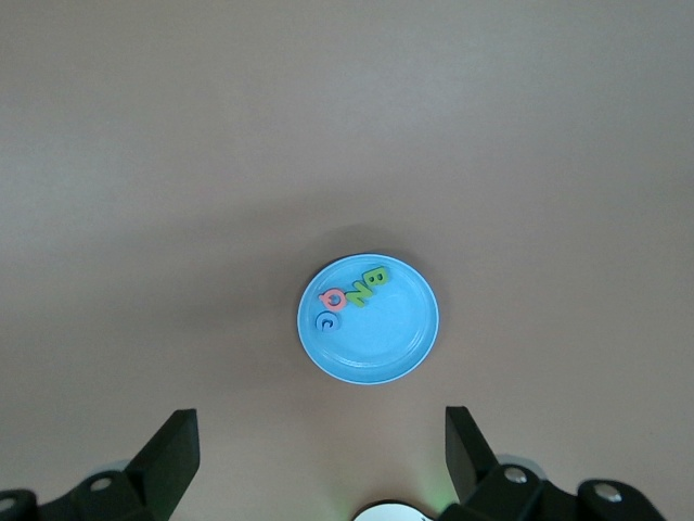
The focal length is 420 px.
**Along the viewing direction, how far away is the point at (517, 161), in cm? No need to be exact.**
About 55 centimeters.

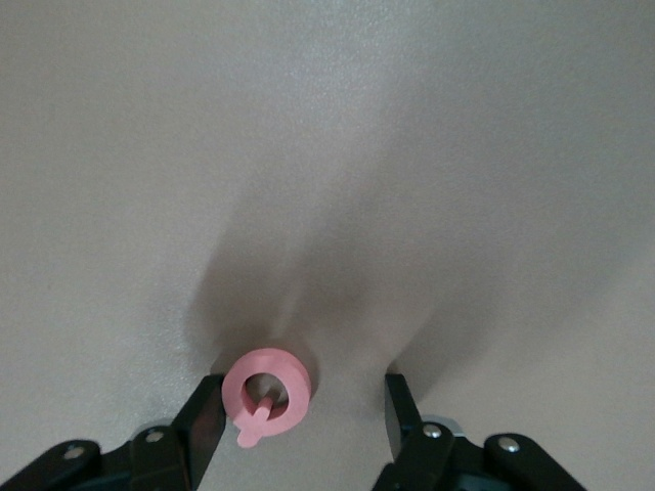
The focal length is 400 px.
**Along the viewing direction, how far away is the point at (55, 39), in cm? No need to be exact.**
About 14 centimeters.

